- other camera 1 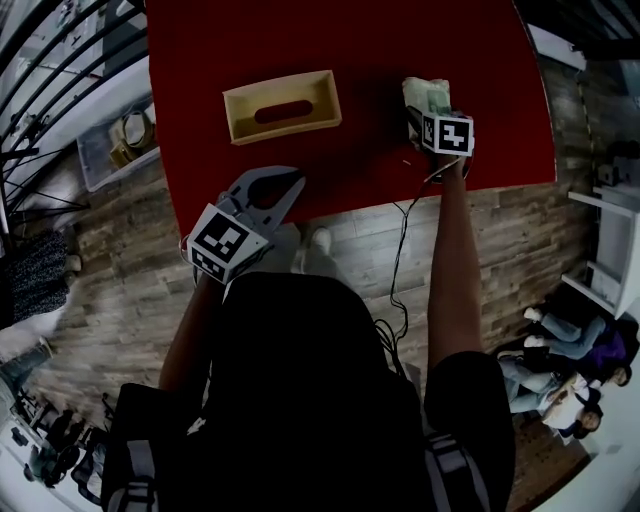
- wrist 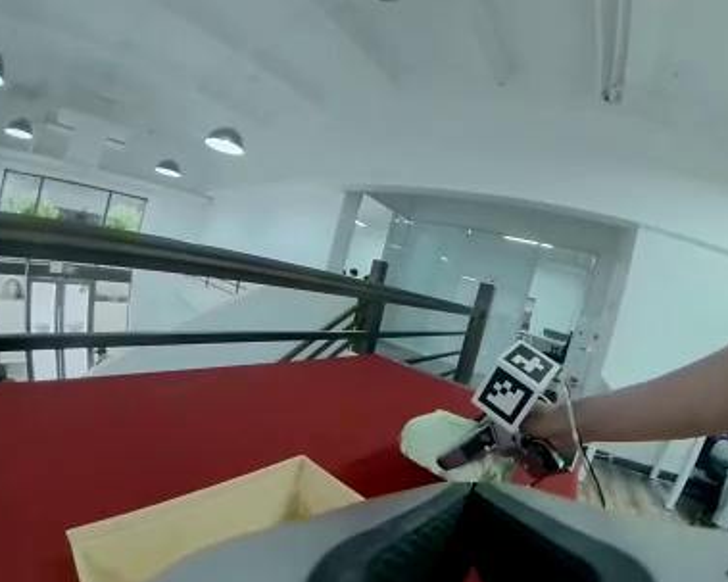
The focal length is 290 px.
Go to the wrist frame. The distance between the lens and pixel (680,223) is 5.1ft.
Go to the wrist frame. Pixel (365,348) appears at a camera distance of 4.7ft.
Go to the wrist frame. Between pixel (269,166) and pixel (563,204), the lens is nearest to pixel (563,204).
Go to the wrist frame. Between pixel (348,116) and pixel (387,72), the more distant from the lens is pixel (348,116).
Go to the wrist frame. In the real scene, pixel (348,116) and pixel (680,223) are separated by 14.7ft, point to point.
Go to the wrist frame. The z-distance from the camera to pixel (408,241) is 18.5ft.
